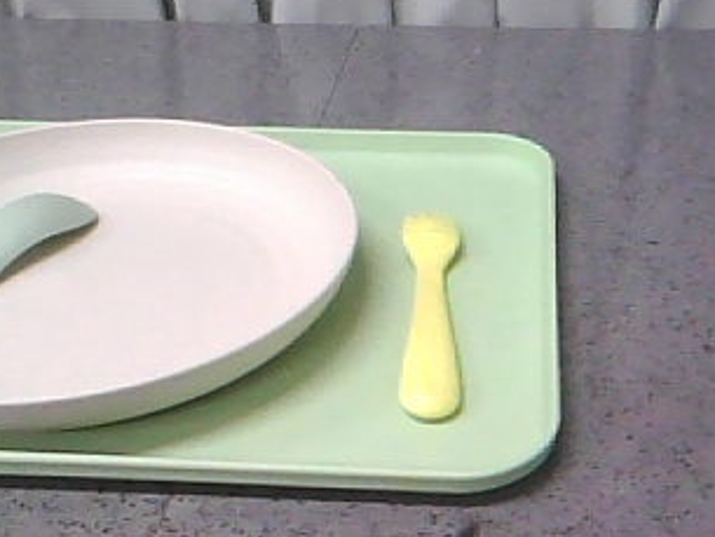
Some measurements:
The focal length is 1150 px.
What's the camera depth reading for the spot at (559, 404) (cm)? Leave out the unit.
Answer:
39.5
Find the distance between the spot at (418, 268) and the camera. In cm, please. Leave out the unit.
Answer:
49.4
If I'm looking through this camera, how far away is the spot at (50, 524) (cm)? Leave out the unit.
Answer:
37.8
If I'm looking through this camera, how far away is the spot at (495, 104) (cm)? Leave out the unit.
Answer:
65.7
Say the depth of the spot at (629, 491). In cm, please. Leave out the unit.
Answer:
37.4
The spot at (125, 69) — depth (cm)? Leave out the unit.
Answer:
72.5
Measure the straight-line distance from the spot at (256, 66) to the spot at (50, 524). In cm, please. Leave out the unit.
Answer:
40.2
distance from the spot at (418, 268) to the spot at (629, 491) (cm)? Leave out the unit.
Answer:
15.4
